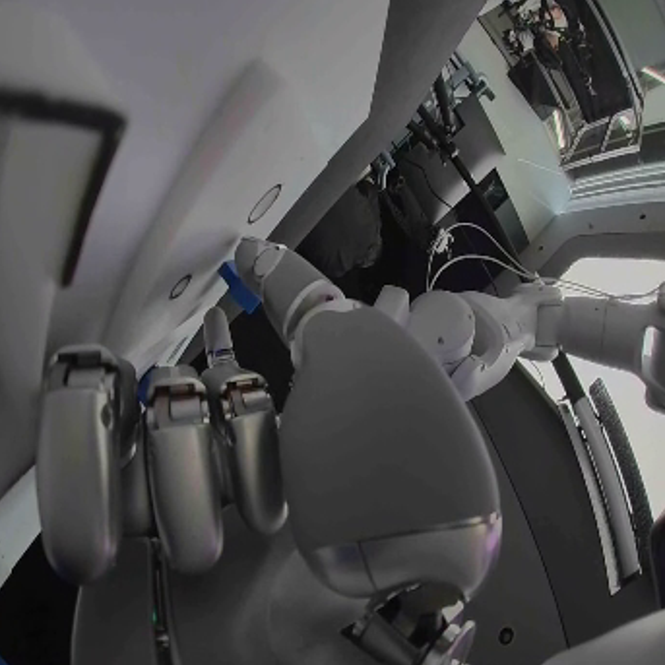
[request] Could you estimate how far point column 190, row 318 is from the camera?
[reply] 0.163 m
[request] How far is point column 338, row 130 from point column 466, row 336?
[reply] 0.248 m
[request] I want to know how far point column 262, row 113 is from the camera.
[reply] 0.060 m
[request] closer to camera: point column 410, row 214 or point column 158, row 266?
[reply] point column 158, row 266
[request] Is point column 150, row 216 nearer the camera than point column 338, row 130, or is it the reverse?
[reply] point column 150, row 216
